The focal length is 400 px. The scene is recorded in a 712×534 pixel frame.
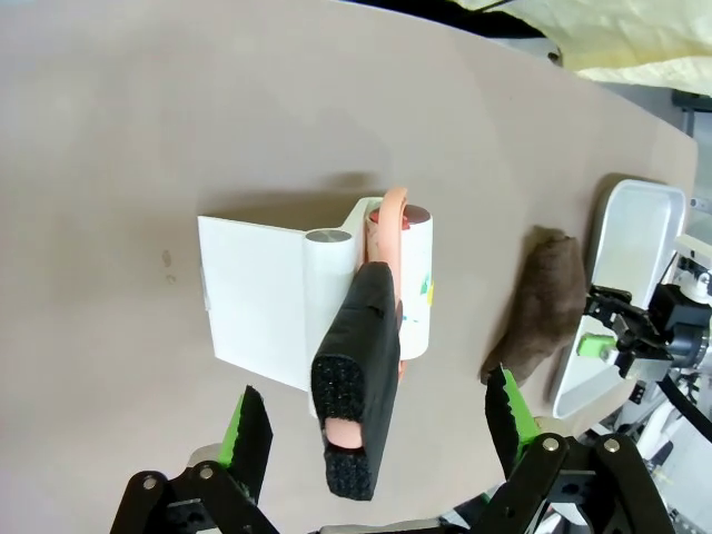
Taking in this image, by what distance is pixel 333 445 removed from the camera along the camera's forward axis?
149mm

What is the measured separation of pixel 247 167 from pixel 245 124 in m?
0.028

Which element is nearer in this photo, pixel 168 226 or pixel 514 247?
pixel 168 226

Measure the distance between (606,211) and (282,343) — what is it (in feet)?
1.331

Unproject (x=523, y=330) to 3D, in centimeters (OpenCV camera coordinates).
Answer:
(17.0, 4.6, 40.2)

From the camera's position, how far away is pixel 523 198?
0.362 meters

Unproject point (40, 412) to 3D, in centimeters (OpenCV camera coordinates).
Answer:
(-23.9, 9.2, 21.9)

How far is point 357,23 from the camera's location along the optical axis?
9.06 inches

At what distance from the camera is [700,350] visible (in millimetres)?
314

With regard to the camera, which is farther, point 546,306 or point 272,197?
point 546,306

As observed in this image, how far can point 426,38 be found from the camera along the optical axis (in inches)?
10.06

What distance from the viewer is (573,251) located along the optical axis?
386 millimetres

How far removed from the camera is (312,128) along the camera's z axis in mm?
247

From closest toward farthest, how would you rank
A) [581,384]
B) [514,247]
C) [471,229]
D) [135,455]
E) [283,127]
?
1. [283,127]
2. [135,455]
3. [471,229]
4. [514,247]
5. [581,384]

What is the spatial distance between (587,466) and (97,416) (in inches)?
12.00

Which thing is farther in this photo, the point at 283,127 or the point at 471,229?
the point at 471,229

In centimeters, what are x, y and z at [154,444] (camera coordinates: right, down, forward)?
(-16.7, 12.4, 27.4)

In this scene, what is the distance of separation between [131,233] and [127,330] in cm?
6.7

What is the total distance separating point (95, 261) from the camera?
211mm

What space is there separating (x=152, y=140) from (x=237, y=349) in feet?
0.474

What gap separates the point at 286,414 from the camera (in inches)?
12.74

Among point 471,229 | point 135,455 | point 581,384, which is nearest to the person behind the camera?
point 135,455

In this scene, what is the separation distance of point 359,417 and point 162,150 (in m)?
0.188
